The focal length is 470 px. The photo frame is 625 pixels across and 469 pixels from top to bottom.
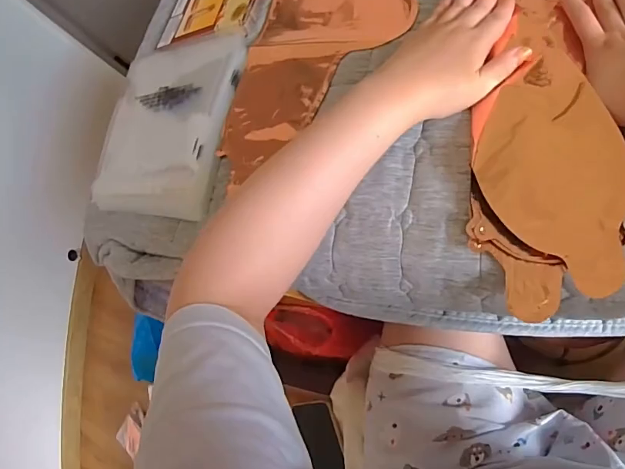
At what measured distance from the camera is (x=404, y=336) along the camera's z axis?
0.591 metres

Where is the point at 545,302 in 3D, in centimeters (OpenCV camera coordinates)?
(16.9, 5.3, 31.7)

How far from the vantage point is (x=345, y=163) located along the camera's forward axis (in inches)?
14.60

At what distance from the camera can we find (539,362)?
95.5 centimetres

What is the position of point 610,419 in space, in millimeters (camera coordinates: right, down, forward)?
(335, 231, 447)

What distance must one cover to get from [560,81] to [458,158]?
4.26 inches

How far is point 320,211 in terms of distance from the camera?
1.241ft

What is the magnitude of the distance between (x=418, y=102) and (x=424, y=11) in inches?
5.42

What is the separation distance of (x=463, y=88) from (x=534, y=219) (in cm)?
12.5

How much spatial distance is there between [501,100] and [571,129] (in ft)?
0.215

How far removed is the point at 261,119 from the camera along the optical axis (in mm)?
488

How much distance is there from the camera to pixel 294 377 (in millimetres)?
777

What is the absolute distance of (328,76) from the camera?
0.465 meters

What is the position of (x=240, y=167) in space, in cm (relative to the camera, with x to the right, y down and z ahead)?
(-7.5, -6.6, 47.8)

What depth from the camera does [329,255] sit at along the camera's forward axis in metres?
0.420

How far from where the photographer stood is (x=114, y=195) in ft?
1.868
